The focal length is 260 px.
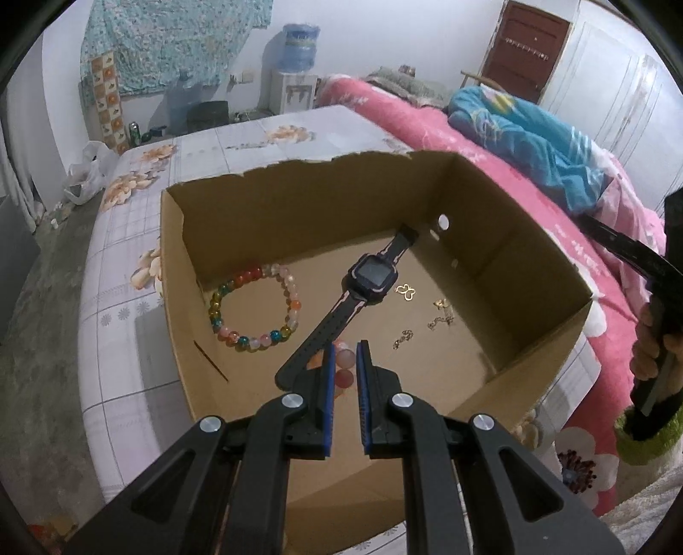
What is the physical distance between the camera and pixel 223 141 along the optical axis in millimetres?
411

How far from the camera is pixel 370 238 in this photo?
0.296m

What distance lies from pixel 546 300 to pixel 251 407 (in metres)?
0.290

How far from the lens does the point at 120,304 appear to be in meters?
0.197

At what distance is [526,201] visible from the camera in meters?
0.407

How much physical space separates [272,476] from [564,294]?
27.4 centimetres

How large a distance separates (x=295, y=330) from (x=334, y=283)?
62 mm

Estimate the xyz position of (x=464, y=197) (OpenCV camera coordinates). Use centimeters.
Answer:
(14.0, -10.5, 26.6)

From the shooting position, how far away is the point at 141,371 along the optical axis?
17.0 centimetres

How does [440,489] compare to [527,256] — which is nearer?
[440,489]

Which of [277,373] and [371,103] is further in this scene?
[371,103]

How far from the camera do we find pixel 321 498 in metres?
0.138

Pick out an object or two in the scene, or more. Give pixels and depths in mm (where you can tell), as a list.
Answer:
- open cardboard box (299, 175): 190 mm
- black handle (661, 361)
- water dispenser (299, 51)
- gold butterfly charm (406, 293): 263 mm
- blue blanket (525, 137): 468 mm
- pink bead bracelet (345, 363)

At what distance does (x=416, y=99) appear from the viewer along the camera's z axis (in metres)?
0.600

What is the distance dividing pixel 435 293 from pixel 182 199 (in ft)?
0.823

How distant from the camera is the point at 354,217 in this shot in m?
0.262

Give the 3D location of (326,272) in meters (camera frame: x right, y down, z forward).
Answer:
(-0.016, -0.016, 0.261)

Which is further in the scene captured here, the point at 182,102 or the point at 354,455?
the point at 182,102
